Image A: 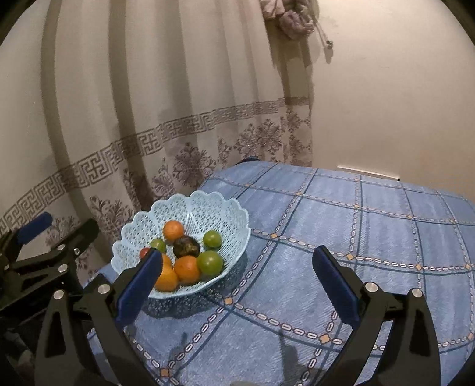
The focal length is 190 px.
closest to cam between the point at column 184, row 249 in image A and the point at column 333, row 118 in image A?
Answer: the point at column 184, row 249 in image A
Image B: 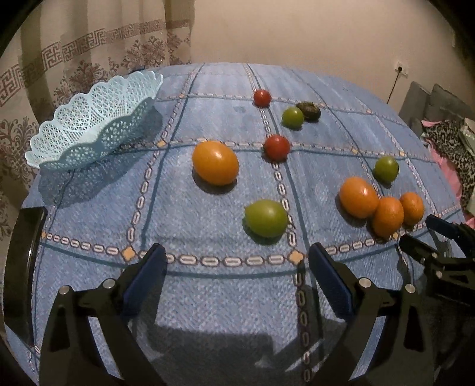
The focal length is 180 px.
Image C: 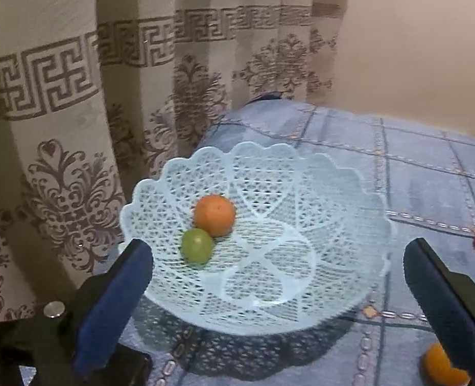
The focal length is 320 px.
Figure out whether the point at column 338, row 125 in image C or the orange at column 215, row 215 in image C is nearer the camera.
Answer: the orange at column 215, row 215 in image C
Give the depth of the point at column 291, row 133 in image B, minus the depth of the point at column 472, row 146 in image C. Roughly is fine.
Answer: -22 centimeters
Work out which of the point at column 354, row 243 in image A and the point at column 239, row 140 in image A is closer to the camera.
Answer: the point at column 354, row 243 in image A
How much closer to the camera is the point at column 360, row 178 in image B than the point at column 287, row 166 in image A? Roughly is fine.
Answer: 38 centimeters
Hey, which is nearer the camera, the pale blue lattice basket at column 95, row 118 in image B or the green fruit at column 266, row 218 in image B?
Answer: the green fruit
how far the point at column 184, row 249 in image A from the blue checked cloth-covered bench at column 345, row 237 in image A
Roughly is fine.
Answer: 25 centimeters
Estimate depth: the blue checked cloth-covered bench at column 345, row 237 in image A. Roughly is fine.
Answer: 26 centimeters
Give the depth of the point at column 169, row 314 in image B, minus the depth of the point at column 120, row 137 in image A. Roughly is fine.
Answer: -24 centimeters
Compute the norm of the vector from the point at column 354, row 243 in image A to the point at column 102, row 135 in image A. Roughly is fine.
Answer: 44 centimeters
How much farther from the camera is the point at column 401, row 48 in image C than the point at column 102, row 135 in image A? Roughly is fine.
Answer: 67 centimeters
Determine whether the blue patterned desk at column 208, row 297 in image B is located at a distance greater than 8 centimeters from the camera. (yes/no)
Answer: yes
